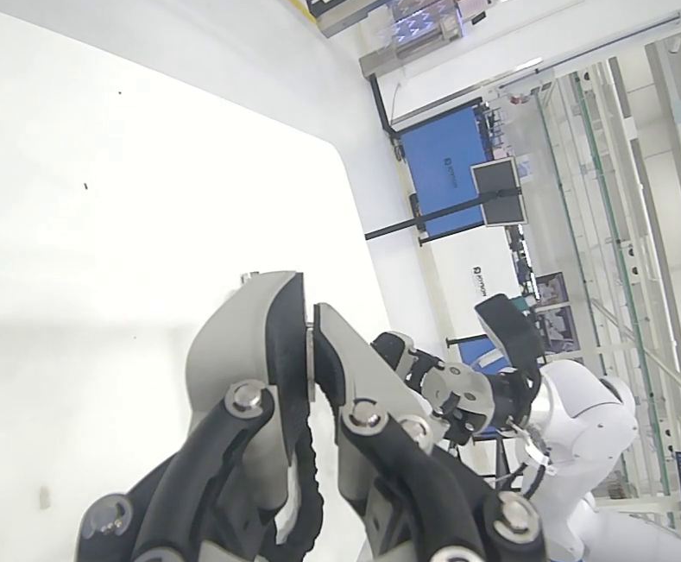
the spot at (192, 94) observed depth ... 17.0 inches
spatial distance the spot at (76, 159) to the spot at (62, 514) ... 9.0 inches
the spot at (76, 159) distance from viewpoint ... 11.0 inches
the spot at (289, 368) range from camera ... 4.5 inches
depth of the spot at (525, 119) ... 211.5 inches
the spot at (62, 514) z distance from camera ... 7.6 inches
